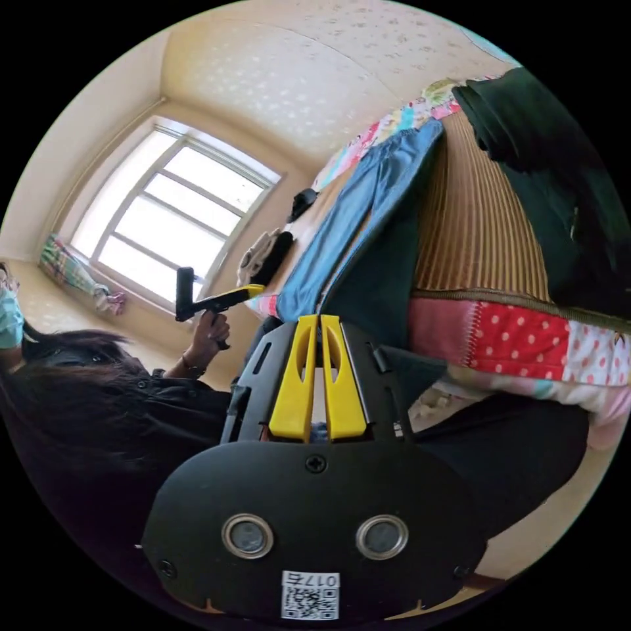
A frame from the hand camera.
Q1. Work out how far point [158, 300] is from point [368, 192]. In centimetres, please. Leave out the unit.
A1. 184.0

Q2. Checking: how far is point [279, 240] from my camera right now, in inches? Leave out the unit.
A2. 33.1

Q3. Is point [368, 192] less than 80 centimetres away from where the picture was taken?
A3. Yes.

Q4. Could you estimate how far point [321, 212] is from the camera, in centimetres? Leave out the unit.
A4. 73.8

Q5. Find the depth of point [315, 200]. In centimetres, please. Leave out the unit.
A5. 94.1

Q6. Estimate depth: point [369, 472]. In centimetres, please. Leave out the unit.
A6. 4.1

